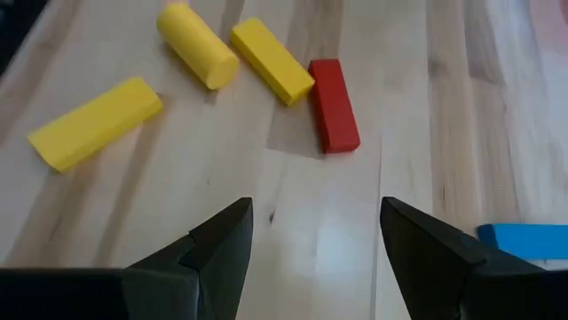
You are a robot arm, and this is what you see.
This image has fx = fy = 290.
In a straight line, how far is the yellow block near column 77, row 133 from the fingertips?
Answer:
The gap from the gripper tips to the yellow block near column 77, row 133 is around 6.3 inches.
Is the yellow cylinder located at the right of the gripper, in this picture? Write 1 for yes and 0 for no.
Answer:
0
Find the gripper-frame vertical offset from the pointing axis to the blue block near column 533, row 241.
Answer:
The up/down move of the end effector in its own frame that lines it up with the blue block near column 533, row 241 is 2.8 inches down.
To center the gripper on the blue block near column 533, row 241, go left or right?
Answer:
To center on the blue block near column 533, row 241, the arm must translate right.
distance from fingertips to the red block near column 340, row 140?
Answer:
The distance from the fingertips to the red block near column 340, row 140 is 4.2 inches.
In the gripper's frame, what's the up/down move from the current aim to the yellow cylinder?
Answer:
Seen from the wrist camera, the yellow cylinder sits off the gripper axis vertically, at 2.2 inches up.
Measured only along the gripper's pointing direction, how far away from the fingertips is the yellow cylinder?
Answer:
The approach-axis offset between the TCP and the yellow cylinder is 4.5 inches.
